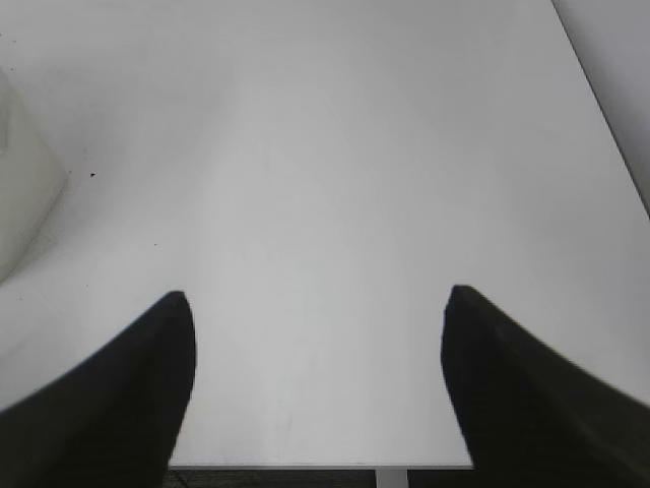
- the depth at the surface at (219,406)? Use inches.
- Approximately 12.6 inches
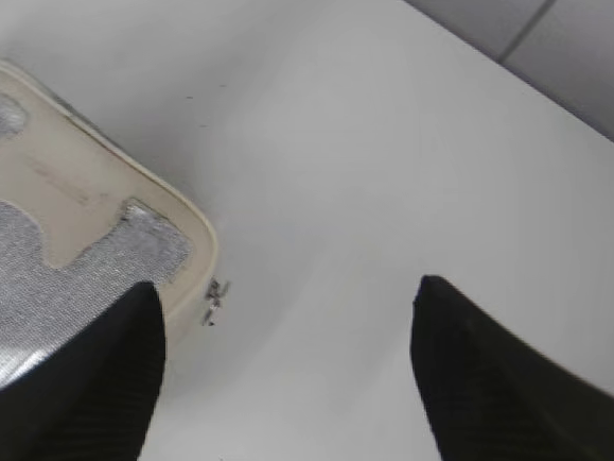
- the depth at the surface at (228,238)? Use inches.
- Approximately 15.9 inches
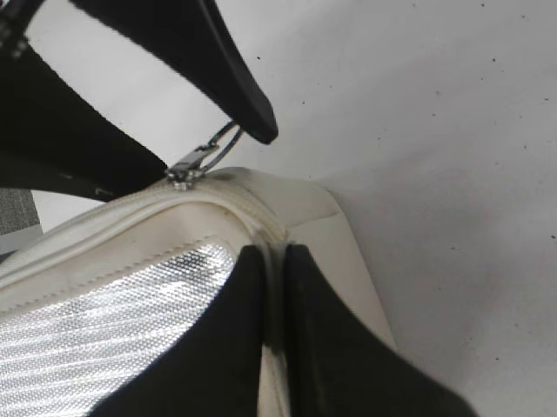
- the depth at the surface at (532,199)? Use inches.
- Approximately 8.3 inches
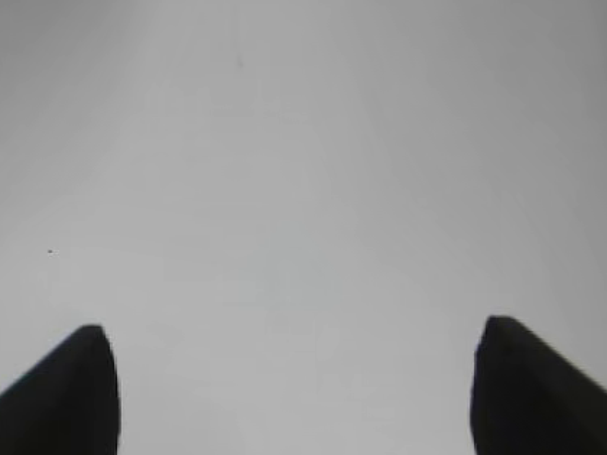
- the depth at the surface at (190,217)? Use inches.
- Approximately 11.5 inches
